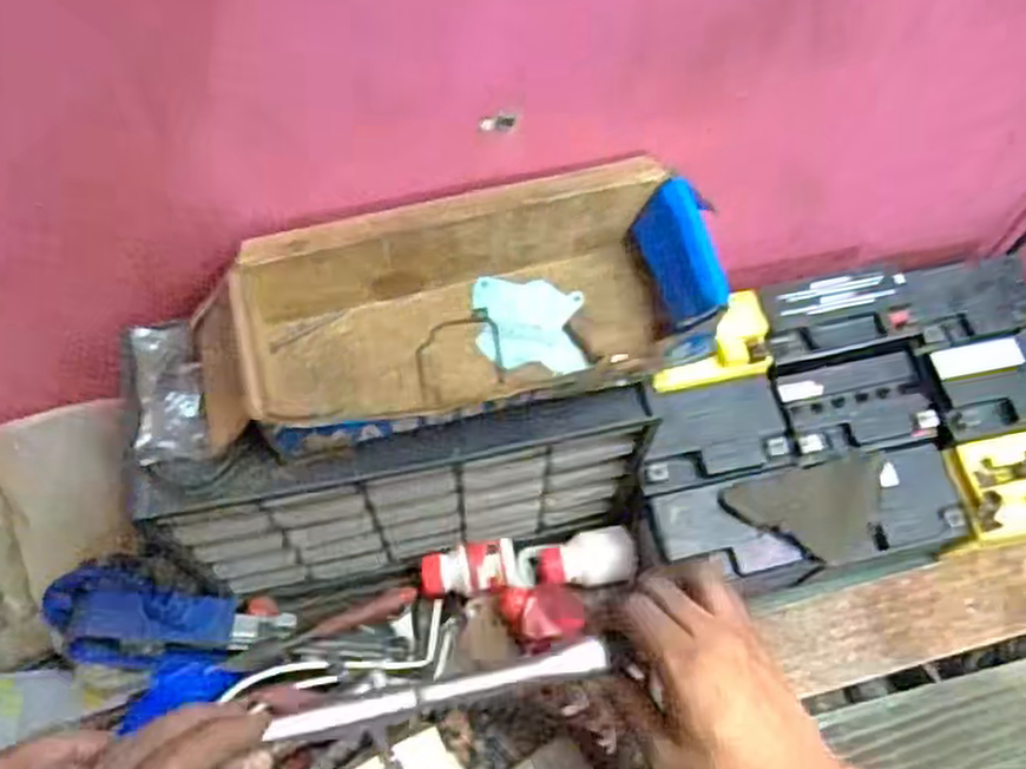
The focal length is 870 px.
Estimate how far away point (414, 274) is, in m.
0.449
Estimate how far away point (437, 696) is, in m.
0.428
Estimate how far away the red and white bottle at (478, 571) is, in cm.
63.4
